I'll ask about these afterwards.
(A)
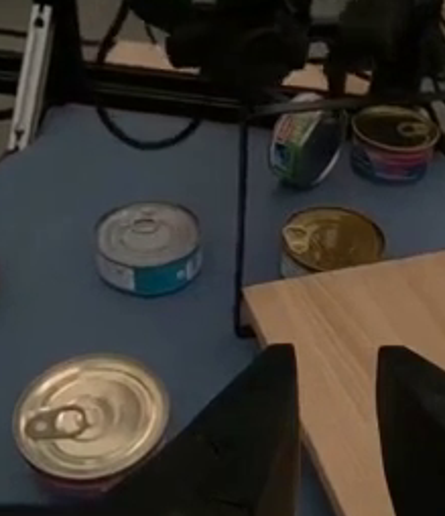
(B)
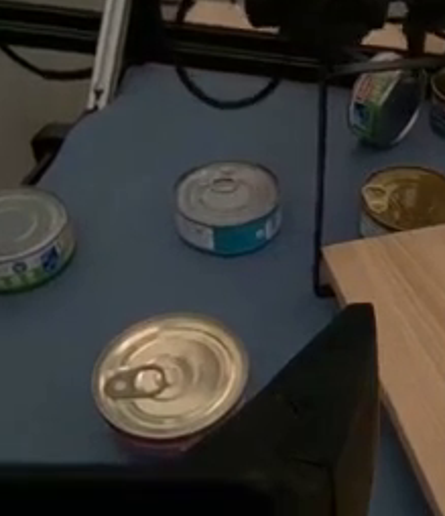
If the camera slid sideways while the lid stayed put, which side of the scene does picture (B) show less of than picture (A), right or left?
right

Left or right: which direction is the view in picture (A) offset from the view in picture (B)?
right

